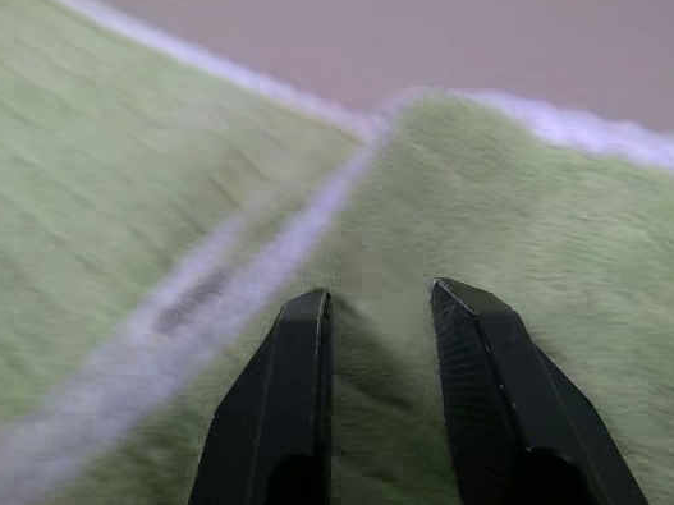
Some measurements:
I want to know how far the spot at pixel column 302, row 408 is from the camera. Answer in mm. Close to 64 millimetres.
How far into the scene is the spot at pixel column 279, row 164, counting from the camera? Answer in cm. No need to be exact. The depth is 13 centimetres.
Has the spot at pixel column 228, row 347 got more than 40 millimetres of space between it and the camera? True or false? True
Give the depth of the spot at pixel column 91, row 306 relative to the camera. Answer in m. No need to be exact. The camera is 0.11 metres from the spot at pixel column 91, row 306.
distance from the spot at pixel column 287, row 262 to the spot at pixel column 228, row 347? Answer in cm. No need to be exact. Roughly 2 centimetres.
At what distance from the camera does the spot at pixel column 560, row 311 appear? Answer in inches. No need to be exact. Looks like 4 inches.
